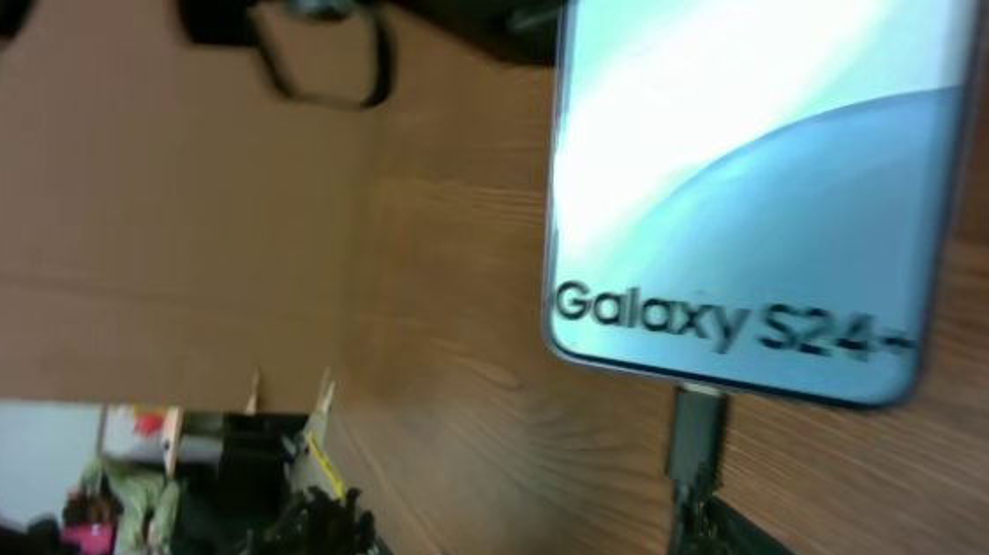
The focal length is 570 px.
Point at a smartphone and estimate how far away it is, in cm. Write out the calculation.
Position in the image: (765, 115)
Edge pixels: (550, 176), (953, 206)
Size in pixels = sqrt((953 - 550)**2 + (206 - 176)**2) = 404 px
Real size ~ 7.7 cm
Distance from the camera = focal length * real size / size in pixels = 570 * 7.7 / 404 = 10.9 cm
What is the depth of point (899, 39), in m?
0.10
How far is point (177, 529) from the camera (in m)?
2.90
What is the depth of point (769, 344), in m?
0.11
